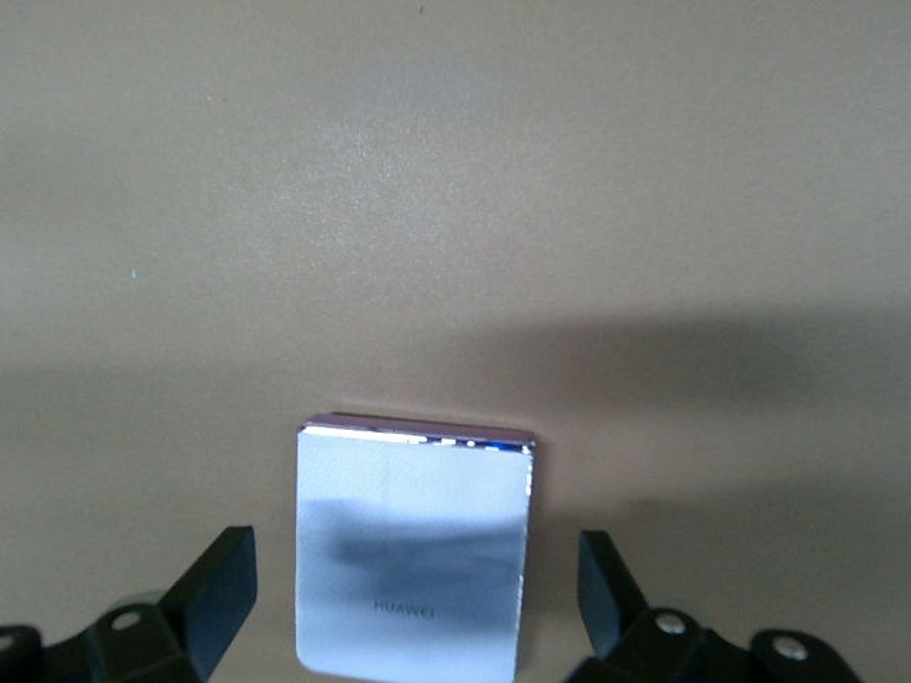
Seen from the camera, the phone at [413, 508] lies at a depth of 6.6 in.
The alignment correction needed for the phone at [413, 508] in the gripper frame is 0.1 in to the left and 0.3 in up.
